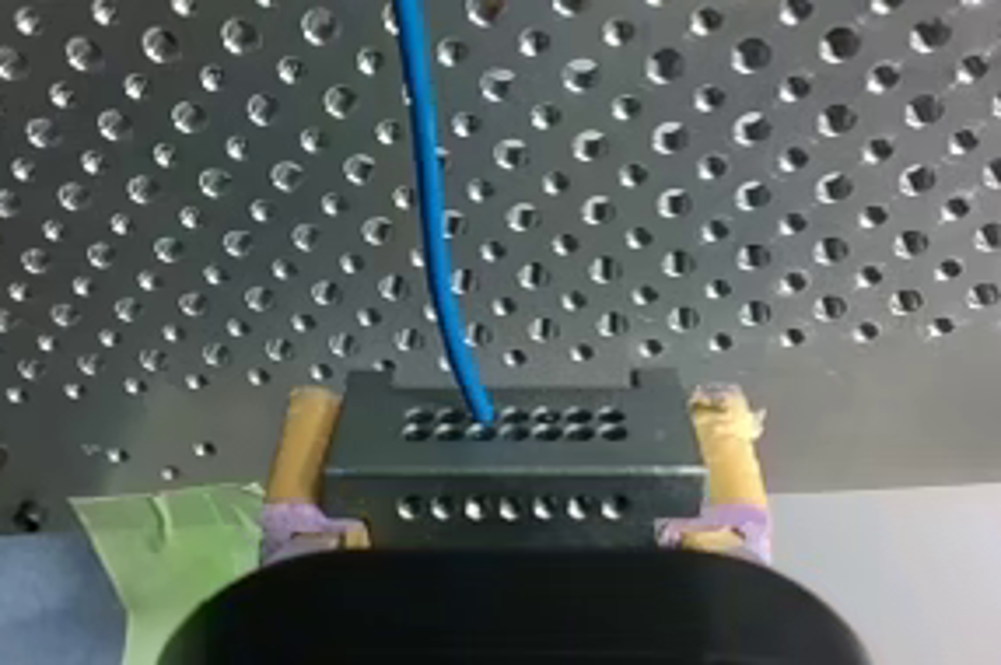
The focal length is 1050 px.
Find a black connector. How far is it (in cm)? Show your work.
Location: (512, 474)
Edge pixels: (327, 458), (698, 458)
Span in the image = 698 - 327 = 371 px
True span ≈ 3.9 cm
Depth = focal length · true span / span in the image = 1050 · 3.9 / 371 = 11.0 cm
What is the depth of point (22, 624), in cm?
41.6
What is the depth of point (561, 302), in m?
0.299
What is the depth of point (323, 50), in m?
0.255
